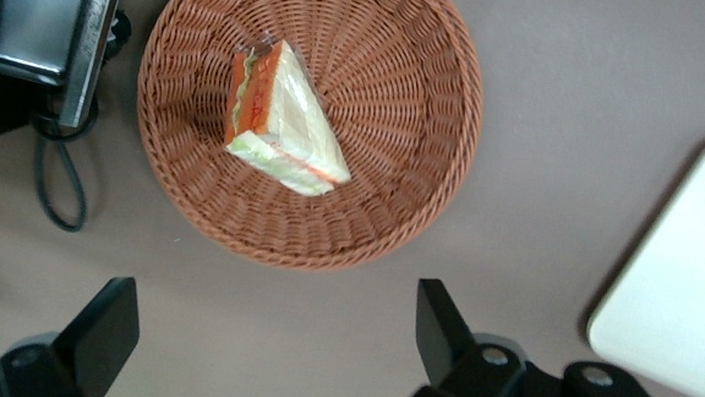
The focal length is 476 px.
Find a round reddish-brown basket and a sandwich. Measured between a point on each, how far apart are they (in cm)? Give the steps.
Round reddish-brown basket: at (410, 78), depth ≈ 43.4 cm
Sandwich: at (281, 122), depth ≈ 34.0 cm
Offset in the image plane ≈ 11.8 cm
Depth offset = 43.4 - 34.0 = 9.4 cm
Total distance = √(offset in the image plane² + depth offset²) = √(11.8² + 9.4²) = 15.1 cm
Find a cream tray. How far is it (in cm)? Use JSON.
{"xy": [662, 312], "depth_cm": 49.9}
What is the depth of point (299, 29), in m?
0.421
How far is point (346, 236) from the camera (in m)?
0.445
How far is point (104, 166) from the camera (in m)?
0.474
